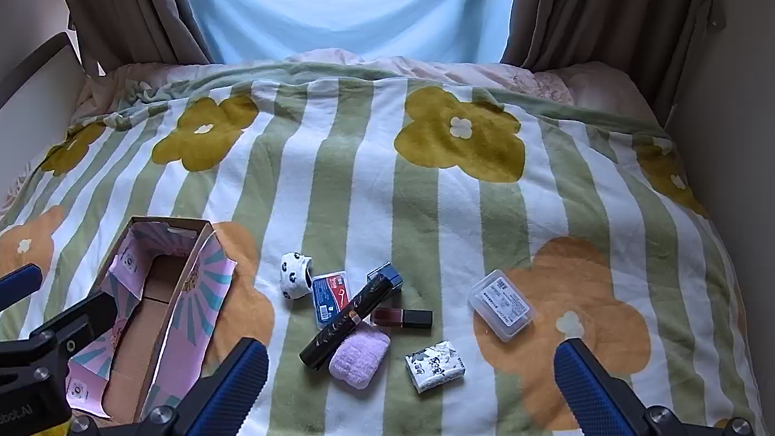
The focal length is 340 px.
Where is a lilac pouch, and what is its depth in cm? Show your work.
Pixel: (358, 356)
Edges: (341, 343), (379, 366)
Size in pixels = √((379 − 341)² + (366 − 343)²) = 44 px
True size ≈ 5.2 cm
Depth = focal length × true size ÷ size in pixels = 340 × 5.2 ÷ 44 = 40.2 cm
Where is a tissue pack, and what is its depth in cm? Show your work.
Pixel: (436, 365)
Edges: (410, 376), (459, 356)
Size in pixels = √((459 − 410)² + (376 − 356)²) = 53 px
True size ≈ 6.3 cm
Depth = focal length × true size ÷ size in pixels = 340 × 6.3 ÷ 53 = 40.4 cm
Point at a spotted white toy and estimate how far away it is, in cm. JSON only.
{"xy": [295, 277], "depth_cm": 42.9}
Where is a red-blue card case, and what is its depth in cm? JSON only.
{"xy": [330, 293], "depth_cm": 42.8}
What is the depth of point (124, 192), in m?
0.501
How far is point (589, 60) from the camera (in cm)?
75.5
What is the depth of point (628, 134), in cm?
64.8
